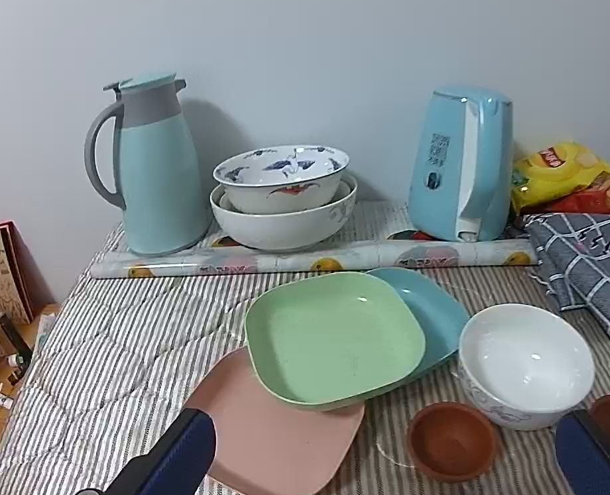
Looking through the camera, the spot at 220,21 is about 529 mm away.
The spot at 42,295 sits 784 mm from the camera.
Of the pair the spot at 267,203 and the spot at 103,231, the one farther out is the spot at 103,231.
